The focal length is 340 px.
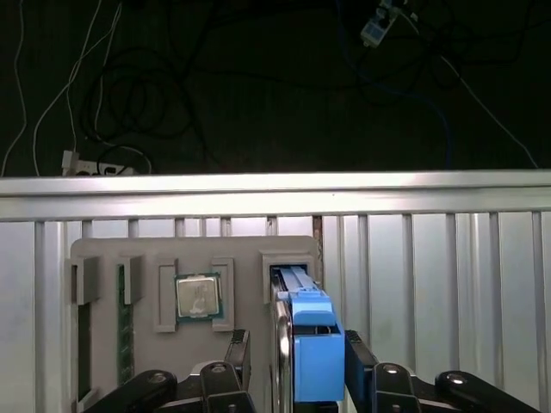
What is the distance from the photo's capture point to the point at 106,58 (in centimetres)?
113.4

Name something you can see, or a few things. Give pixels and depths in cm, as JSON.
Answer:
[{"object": "grey moulded parts tray", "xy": [173, 249], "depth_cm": 28.4}, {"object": "square silver processor chip", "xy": [196, 297], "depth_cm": 27.2}]

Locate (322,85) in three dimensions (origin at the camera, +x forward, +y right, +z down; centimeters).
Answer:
(114.4, 15.8, -42.3)

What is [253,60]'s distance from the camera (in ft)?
3.731

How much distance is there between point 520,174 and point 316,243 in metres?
0.195

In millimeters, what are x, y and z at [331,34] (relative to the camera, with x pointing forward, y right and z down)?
(1145, 190, -597)

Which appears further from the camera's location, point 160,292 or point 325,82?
point 325,82

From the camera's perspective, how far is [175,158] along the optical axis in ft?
3.692

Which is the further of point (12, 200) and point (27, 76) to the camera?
point (27, 76)

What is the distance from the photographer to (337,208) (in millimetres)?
299

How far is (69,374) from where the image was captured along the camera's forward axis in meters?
0.286

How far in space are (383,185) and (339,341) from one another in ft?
0.634

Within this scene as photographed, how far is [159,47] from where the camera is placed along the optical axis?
3.719 feet

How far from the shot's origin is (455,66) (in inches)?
45.72

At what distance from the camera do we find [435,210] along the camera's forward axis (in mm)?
302

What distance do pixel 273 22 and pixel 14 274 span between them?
3.659 ft

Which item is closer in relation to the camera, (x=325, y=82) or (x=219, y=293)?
(x=219, y=293)

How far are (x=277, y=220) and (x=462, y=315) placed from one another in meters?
0.185
